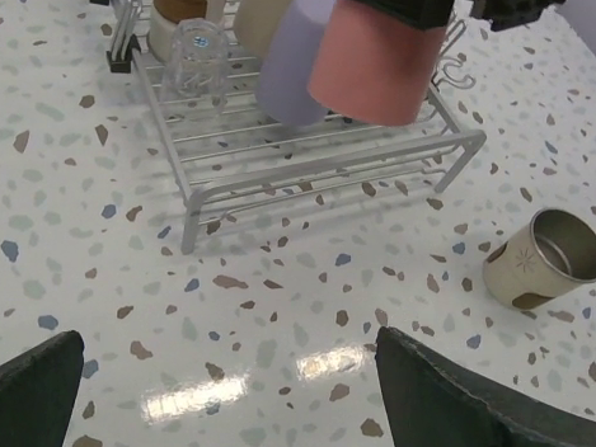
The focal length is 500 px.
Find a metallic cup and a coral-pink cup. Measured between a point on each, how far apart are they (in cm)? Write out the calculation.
Metallic cup: pixel (550, 268), depth: about 42.4 cm
Coral-pink cup: pixel (375, 62), depth: about 28.8 cm
Gap in the image plane: about 22.2 cm
Depth gap = 42.4 - 28.8 = 13.6 cm
Total distance = sqrt(gap in the image plane^2 + depth gap^2) = sqrt(22.2^2 + 13.6^2) = 26.0 cm
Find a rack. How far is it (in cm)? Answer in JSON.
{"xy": [238, 161], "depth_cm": 50.9}
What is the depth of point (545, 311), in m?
0.503
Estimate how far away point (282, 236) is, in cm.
47.7
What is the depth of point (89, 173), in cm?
46.5
